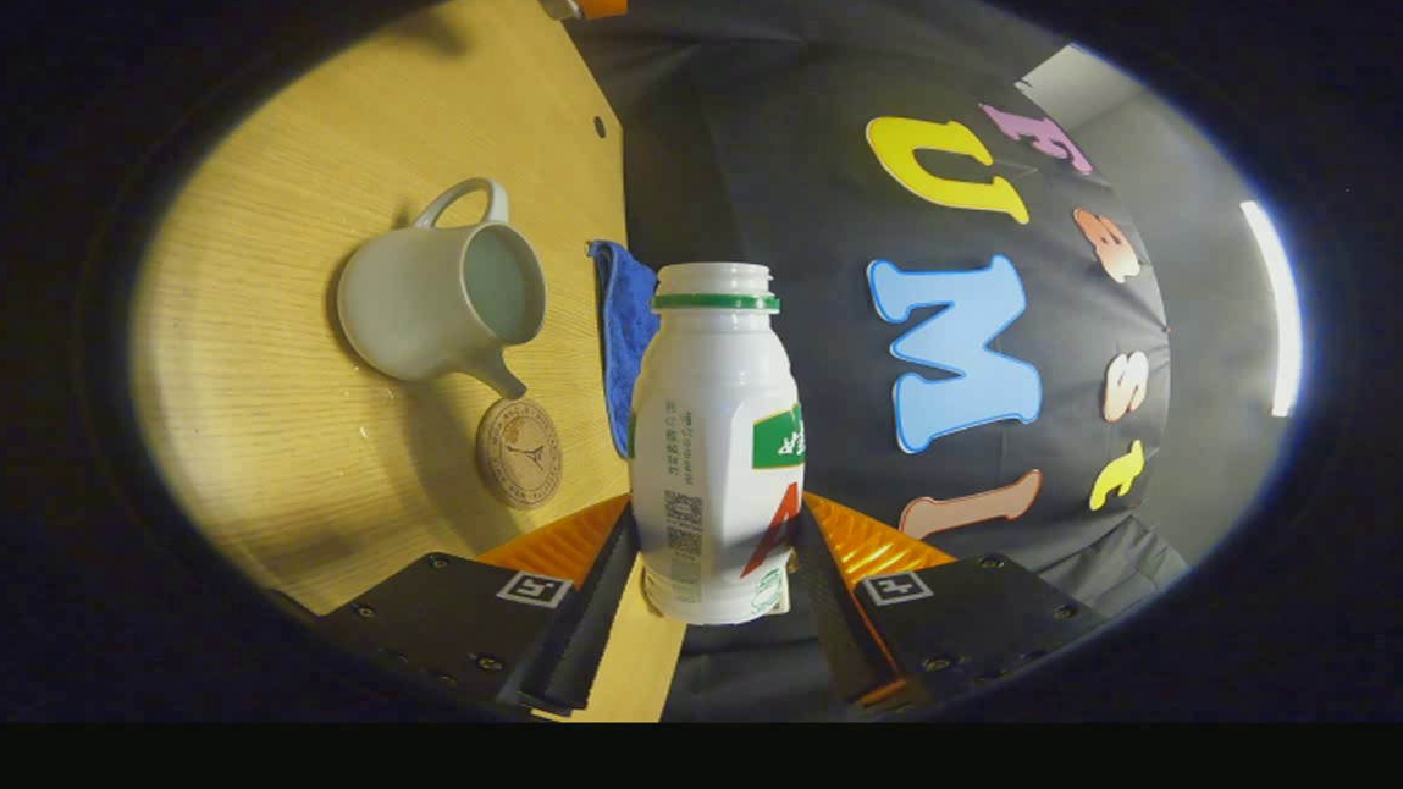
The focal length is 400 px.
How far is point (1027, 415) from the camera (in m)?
0.49
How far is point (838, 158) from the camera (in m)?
0.54
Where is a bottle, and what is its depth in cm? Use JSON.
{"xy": [718, 451], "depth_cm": 10.6}
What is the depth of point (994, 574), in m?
0.07
